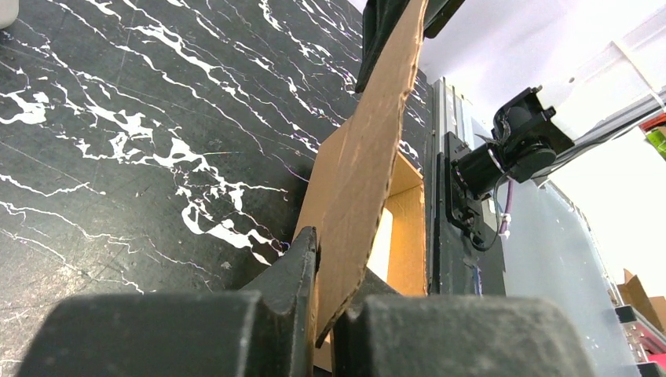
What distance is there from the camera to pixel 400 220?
318 millimetres

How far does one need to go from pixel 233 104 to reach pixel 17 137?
151mm

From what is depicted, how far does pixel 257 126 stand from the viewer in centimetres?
30.2

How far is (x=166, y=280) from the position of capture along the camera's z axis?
0.194m

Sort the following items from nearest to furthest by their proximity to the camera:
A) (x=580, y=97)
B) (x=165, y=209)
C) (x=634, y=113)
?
(x=165, y=209), (x=580, y=97), (x=634, y=113)

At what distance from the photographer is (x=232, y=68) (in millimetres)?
320

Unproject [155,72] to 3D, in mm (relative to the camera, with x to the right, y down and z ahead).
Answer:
(-133, -93, 262)

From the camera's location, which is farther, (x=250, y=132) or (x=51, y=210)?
(x=250, y=132)

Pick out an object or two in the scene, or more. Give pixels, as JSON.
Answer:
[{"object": "cardboard", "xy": [369, 149]}]

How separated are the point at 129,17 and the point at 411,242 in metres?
0.301

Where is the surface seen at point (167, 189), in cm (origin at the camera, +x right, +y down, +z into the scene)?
(-10.4, -0.1, 22.1)

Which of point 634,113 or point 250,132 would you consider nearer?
point 250,132

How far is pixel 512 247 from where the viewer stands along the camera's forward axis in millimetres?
508

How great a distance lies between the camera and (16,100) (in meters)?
0.191

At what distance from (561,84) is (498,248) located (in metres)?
0.224

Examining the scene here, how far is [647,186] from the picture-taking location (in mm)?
1347

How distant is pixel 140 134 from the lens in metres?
0.228

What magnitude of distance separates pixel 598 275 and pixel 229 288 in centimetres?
81.9
